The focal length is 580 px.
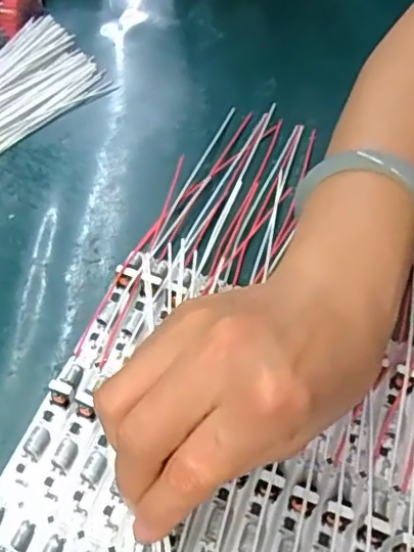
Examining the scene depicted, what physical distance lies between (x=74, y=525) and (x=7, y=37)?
35.1cm

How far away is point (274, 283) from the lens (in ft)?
0.819

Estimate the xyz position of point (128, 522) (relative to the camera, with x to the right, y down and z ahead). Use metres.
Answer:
(-0.035, 0.108, 0.249)

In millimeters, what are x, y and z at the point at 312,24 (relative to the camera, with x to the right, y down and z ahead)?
(84, -209, 492)

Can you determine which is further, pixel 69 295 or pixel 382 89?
pixel 69 295

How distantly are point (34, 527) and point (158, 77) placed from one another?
32.0cm

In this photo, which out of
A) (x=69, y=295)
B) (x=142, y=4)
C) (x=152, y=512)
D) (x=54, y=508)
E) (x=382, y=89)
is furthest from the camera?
(x=142, y=4)

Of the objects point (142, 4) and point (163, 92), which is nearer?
point (163, 92)

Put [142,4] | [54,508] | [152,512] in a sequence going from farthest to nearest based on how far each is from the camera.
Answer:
1. [142,4]
2. [54,508]
3. [152,512]

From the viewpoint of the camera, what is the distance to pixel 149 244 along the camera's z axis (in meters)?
0.332

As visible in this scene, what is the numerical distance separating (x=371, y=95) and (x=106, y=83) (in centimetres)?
18.8

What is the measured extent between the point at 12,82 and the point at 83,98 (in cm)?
5.1

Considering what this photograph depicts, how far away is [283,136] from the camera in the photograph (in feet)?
1.305

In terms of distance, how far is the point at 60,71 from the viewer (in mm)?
412

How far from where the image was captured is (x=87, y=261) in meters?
0.400

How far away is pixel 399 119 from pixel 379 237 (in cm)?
9.6

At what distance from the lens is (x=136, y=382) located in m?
0.218

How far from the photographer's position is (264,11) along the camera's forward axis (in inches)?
19.54

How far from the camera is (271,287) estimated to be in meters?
0.247

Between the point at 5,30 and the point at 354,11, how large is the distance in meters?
0.288

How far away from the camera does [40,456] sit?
0.260m

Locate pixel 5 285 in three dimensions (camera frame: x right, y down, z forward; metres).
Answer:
(-0.114, 0.005, 0.313)

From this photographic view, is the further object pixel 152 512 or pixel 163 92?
pixel 163 92
